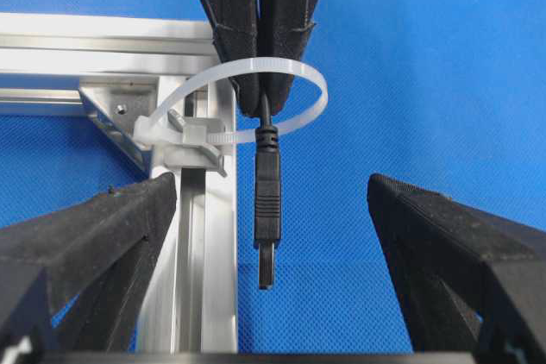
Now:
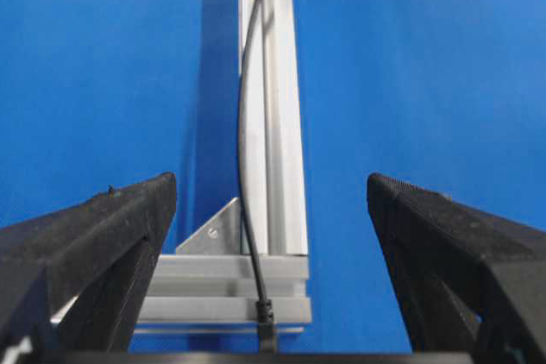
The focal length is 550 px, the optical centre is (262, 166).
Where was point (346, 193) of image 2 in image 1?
out of view
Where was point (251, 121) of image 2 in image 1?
out of view
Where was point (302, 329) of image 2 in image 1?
out of view
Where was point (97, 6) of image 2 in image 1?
out of view
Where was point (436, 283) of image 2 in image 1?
on the gripper
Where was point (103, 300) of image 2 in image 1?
on the gripper
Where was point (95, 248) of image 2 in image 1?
on the gripper
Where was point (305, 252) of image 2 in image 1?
out of view
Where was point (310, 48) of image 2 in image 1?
out of view
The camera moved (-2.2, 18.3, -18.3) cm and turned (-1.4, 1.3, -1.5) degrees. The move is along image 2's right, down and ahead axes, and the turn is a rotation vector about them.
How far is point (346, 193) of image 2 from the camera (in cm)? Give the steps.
Same point in image 1: out of view, so can't triangulate
Depth by eye ~ 30.1 cm
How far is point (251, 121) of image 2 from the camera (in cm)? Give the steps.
Same point in image 1: out of view, so can't triangulate
Depth by eye ~ 28.9 cm
